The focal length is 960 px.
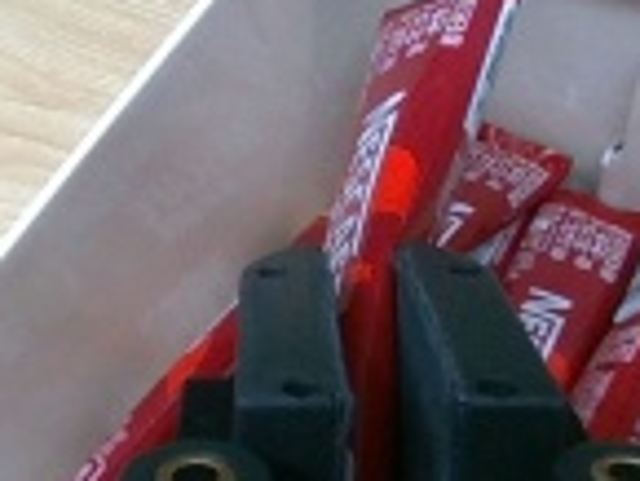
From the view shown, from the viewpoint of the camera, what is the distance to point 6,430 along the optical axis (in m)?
0.14

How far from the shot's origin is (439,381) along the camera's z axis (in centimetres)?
8.1

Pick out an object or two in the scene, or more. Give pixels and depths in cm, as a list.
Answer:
- long red sachet (421, 121): 12.3 cm
- white box (130, 227): 14.8 cm

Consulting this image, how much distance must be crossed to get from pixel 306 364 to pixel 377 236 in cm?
3.1

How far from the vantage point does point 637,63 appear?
18.7cm

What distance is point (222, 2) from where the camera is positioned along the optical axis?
0.15 m

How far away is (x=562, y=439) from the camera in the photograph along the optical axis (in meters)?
0.08

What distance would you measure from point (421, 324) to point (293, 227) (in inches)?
4.08

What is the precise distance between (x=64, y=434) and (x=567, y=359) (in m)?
0.09

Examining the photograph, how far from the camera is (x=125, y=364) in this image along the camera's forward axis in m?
0.16

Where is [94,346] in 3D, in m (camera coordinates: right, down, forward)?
(-0.036, 0.017, 0.150)

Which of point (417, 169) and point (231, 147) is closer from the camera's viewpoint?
point (417, 169)

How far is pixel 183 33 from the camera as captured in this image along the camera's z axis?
0.472ft

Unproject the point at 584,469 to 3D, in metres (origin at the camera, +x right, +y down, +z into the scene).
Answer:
(0.020, 0.017, 0.072)

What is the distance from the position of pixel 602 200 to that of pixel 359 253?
0.12m

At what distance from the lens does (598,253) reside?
7.38 inches

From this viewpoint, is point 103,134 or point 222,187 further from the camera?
point 222,187

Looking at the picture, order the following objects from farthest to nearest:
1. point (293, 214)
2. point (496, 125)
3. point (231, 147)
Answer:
point (496, 125) > point (293, 214) > point (231, 147)
